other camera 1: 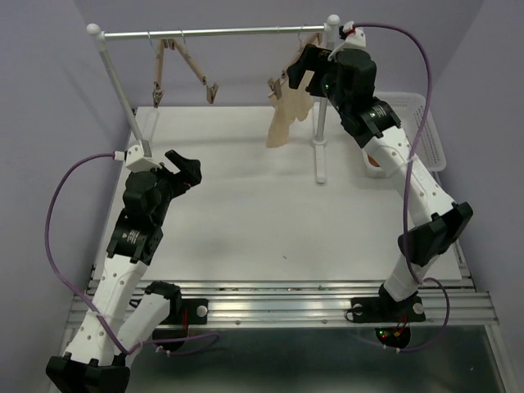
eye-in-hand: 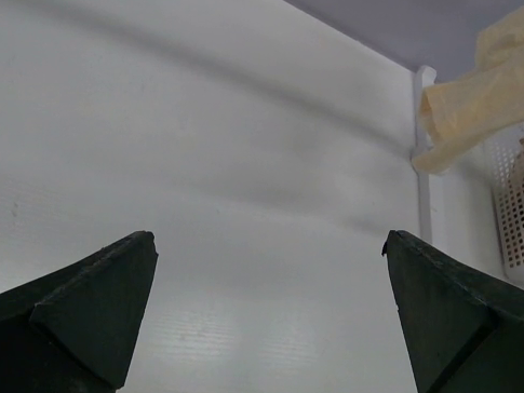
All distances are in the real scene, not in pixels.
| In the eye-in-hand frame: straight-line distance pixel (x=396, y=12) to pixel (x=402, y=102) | 138 millimeters |
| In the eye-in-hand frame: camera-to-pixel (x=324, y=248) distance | 497 millimeters |
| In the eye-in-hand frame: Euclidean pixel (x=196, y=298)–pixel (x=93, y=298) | 308 millimeters |
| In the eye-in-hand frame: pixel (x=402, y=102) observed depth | 672 millimeters |
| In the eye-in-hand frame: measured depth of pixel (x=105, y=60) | 447 millimeters |
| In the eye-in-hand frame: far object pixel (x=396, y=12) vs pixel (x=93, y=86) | Pixel (x=396, y=12) |
